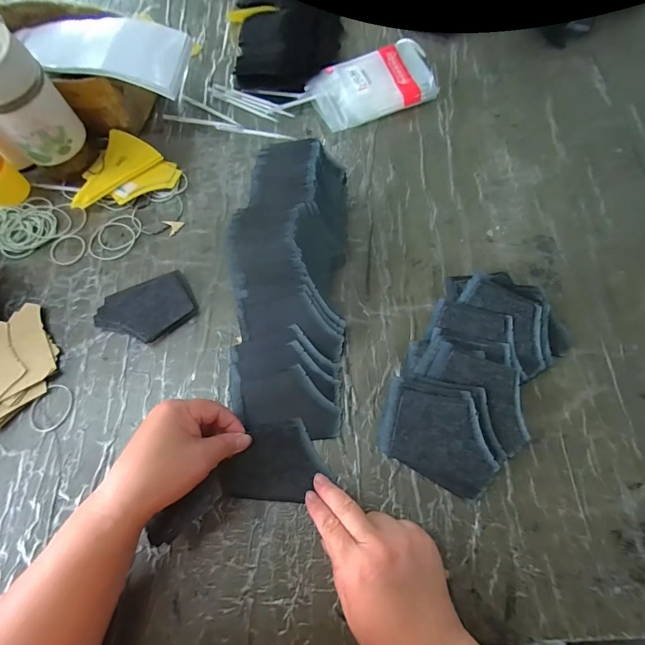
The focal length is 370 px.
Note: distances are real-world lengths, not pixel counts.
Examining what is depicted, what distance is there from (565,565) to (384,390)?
0.697 feet

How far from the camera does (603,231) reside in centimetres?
44.0

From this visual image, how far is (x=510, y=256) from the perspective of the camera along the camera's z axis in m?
0.43

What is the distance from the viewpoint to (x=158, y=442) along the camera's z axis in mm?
288

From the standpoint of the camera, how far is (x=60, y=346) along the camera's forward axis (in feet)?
1.32

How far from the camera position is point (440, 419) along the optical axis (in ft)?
1.14

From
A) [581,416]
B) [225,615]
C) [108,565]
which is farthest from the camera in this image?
[581,416]

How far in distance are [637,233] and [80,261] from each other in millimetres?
664

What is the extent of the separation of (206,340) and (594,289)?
0.44 metres

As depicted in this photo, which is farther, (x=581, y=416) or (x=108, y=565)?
(x=581, y=416)

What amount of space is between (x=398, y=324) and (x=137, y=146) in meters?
0.41

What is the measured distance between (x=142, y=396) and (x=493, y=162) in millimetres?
513

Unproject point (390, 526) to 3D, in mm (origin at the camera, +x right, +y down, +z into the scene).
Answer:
(55, 165, 298)

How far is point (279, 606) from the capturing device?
0.31m

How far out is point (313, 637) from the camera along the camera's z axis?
30.5 centimetres

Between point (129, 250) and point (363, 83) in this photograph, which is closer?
point (129, 250)

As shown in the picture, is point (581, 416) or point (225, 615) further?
point (581, 416)

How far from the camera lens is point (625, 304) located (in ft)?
1.34

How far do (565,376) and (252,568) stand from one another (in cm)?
35.6

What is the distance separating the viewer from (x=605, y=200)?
0.45 meters

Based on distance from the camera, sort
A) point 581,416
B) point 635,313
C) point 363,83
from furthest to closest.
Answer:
1. point 363,83
2. point 635,313
3. point 581,416

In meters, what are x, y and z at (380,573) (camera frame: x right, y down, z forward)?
(0.042, 0.183, 0.269)

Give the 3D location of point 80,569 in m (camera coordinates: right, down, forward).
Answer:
(-0.163, 0.166, 0.249)
